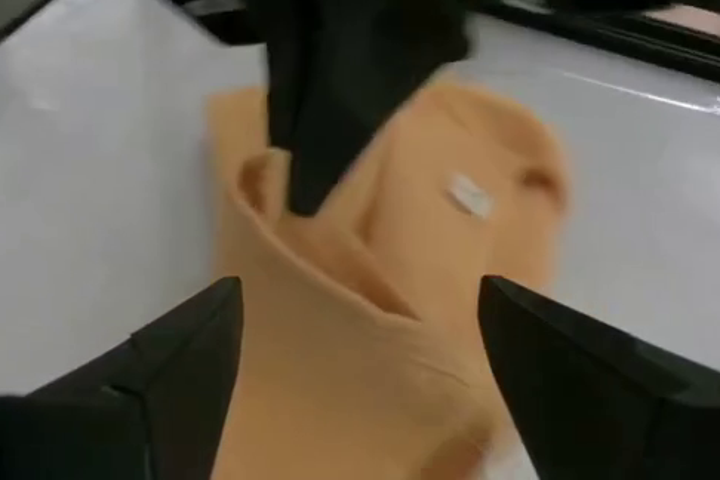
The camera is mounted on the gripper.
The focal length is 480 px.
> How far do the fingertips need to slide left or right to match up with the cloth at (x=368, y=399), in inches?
right: 0.6
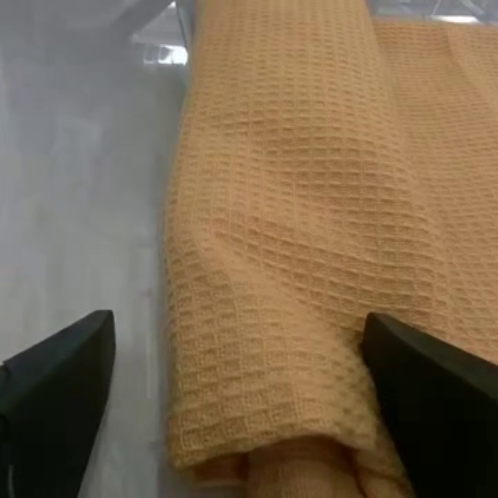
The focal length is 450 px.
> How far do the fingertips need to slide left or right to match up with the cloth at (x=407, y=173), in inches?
right: 1.8
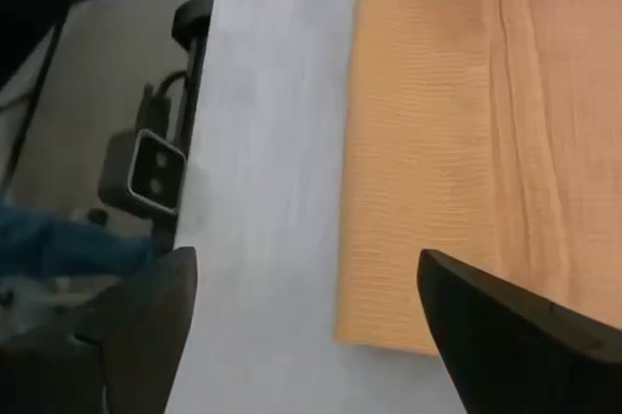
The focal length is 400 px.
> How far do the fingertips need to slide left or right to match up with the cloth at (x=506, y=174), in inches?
right: 3.9
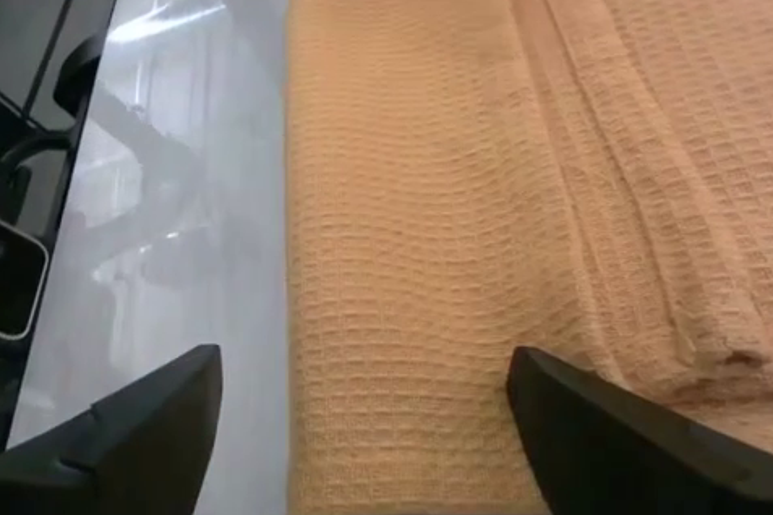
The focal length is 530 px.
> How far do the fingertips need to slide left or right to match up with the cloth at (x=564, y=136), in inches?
right: 2.0
